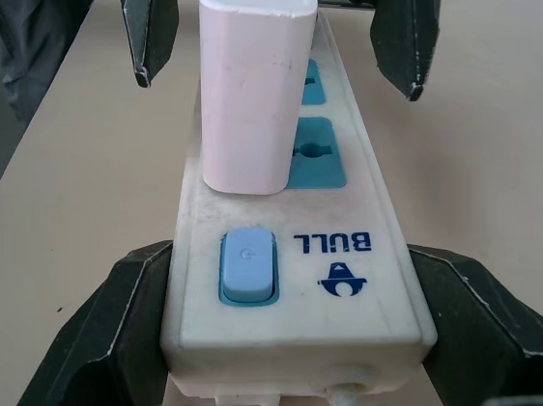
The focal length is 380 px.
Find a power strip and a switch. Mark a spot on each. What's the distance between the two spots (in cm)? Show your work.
Power strip: at (344, 317), depth: about 7.7 cm
Switch: at (247, 266), depth: about 8.1 cm
Difference in the image plane: about 2.2 cm
Depth difference = 8.1 - 7.7 = 0.4 cm
Straight-line distance = sqrt(difference in the image plane^2 + depth difference^2) = sqrt(2.2^2 + 0.4^2) = 2.2 cm
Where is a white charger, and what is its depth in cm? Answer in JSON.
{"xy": [256, 30], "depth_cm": 7.5}
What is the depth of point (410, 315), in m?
0.08
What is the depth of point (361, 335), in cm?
7.5
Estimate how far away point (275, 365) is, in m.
0.08
